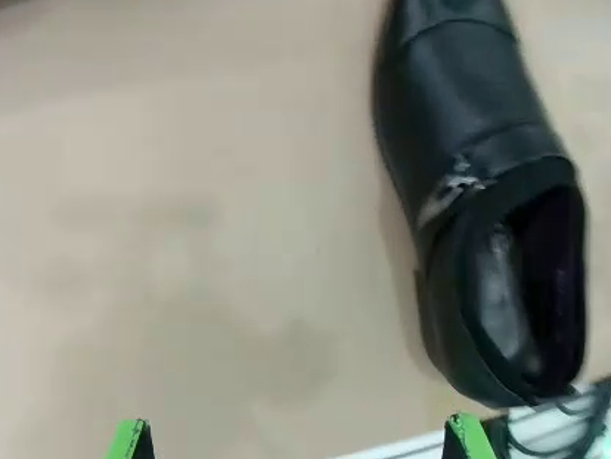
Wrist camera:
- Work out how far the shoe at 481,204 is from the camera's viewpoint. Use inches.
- 9.3 inches
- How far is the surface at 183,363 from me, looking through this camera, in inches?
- 11.6 inches
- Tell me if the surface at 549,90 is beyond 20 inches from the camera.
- no
